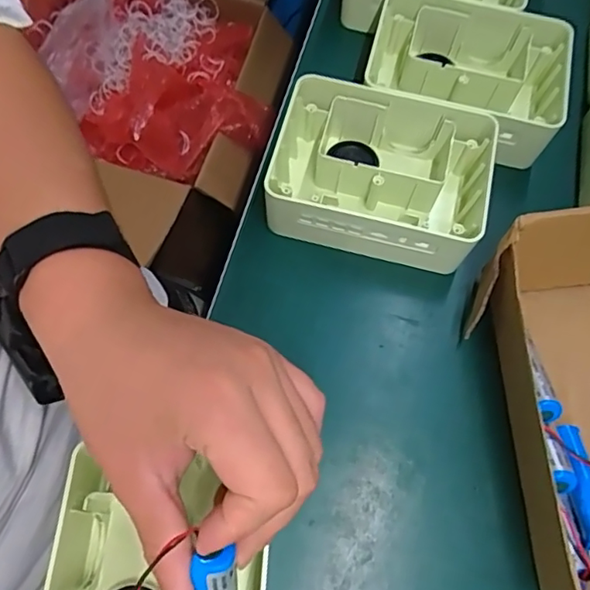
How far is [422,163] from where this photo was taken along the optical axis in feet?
1.381

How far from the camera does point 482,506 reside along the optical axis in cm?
32.5

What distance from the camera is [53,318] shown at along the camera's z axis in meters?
0.258

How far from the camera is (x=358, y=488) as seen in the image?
1.064ft

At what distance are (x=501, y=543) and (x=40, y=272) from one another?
0.953ft

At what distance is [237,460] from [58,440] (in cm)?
20.7

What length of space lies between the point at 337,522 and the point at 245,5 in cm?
94.9

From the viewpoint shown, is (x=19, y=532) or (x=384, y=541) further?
(x=19, y=532)

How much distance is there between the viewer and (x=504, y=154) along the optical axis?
0.414 meters

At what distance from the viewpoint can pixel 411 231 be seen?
34.6 cm

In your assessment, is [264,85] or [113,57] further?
[264,85]

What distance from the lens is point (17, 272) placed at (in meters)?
0.272

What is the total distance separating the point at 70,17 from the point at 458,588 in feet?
3.184

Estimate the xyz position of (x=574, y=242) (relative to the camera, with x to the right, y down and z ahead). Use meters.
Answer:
(0.168, -0.031, 0.336)

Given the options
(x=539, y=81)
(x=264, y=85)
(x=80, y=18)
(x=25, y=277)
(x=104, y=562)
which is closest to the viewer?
(x=25, y=277)

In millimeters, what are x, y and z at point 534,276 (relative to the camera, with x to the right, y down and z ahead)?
(156, -12, 362)

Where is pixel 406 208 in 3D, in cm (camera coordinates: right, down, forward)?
(8.0, -6.1, 39.8)

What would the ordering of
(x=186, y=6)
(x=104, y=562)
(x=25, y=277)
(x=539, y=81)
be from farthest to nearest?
(x=186, y=6) → (x=539, y=81) → (x=104, y=562) → (x=25, y=277)

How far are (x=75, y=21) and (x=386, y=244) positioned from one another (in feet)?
2.598

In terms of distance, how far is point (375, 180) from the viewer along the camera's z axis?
0.372 meters

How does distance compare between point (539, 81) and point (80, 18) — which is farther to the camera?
point (80, 18)

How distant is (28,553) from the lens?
355 mm
